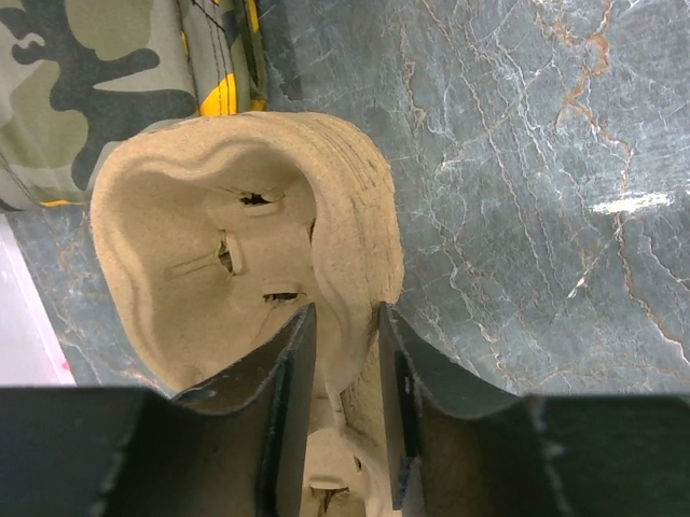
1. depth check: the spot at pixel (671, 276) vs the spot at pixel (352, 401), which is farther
Seen from the camera, of the spot at pixel (671, 276) and the spot at pixel (352, 401) the further one is the spot at pixel (671, 276).
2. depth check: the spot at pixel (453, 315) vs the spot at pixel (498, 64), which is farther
Seen from the camera, of the spot at pixel (453, 315) and the spot at pixel (498, 64) the further one is the spot at pixel (453, 315).
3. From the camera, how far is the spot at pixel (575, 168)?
The distance from the camera to the spot at pixel (575, 168) is 201 mm.
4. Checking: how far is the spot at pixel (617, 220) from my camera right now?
By my estimate, the spot at pixel (617, 220) is 201 mm from the camera.
